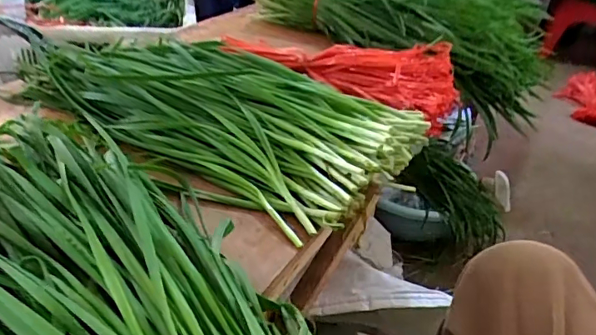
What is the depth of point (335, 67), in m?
0.61
